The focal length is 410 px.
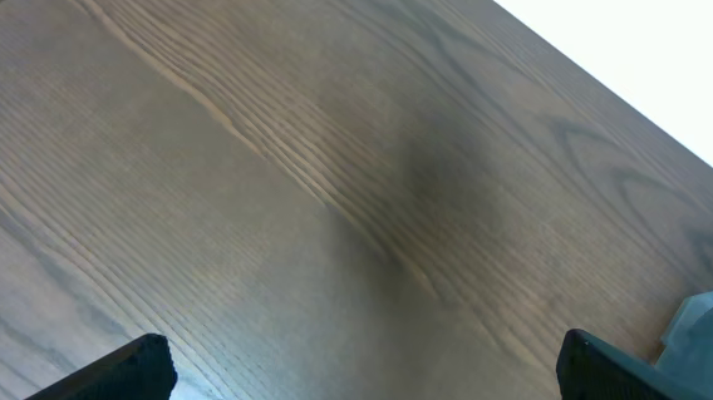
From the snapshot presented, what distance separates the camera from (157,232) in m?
0.357

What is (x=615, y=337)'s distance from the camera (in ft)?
1.328

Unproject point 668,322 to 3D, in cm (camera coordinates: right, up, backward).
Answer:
(32.7, -12.9, -42.1)

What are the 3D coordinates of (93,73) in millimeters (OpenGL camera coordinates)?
(-253, 122, -391)

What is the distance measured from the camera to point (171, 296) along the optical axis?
342 mm

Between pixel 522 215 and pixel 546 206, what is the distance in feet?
0.104

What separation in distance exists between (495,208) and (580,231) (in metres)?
0.100

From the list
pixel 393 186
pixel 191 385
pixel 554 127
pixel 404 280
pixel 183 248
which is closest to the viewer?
pixel 191 385

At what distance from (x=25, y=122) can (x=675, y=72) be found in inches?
26.17

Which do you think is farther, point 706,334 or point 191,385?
point 706,334

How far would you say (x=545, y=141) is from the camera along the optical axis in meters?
0.465

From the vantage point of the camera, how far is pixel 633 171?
474 mm

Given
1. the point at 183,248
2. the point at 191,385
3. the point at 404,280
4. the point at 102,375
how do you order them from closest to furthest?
the point at 102,375, the point at 191,385, the point at 183,248, the point at 404,280

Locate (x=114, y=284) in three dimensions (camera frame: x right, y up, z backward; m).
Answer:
(-0.202, -0.071, -0.337)

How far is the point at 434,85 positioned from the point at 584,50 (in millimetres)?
202

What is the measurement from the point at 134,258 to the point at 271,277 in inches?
4.61

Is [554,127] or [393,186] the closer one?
[393,186]

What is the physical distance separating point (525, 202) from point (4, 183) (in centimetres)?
49.1

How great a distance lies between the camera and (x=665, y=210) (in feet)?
1.525

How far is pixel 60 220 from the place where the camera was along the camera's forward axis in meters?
0.345

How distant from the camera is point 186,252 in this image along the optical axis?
0.356m

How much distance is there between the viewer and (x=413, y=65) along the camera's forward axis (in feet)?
1.524

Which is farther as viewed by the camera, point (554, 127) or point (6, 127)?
point (554, 127)
